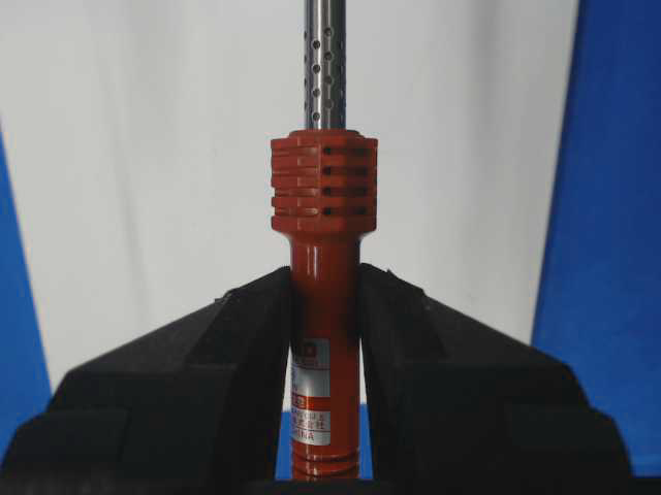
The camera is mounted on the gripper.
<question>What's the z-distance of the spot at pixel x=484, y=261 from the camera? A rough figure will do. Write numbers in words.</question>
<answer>Three hundred eleven millimetres.</answer>
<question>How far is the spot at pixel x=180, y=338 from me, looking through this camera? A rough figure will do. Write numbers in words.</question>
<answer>Ninety-nine millimetres.</answer>
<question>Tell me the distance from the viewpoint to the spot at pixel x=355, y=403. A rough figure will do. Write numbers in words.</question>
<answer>One hundred fifty-six millimetres.</answer>
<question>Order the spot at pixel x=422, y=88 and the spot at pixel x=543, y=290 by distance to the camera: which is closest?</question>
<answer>The spot at pixel x=422, y=88.</answer>
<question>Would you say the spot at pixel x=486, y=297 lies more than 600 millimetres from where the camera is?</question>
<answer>No.</answer>
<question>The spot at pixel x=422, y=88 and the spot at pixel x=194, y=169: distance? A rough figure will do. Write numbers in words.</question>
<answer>Ninety-nine millimetres.</answer>
